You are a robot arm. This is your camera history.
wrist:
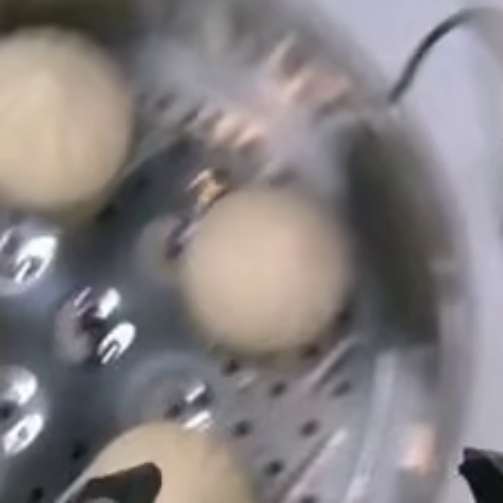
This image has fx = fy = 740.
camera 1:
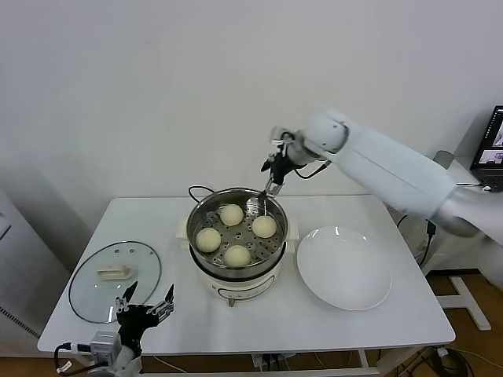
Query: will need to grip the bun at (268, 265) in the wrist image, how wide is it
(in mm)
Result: Approximately 71 mm.
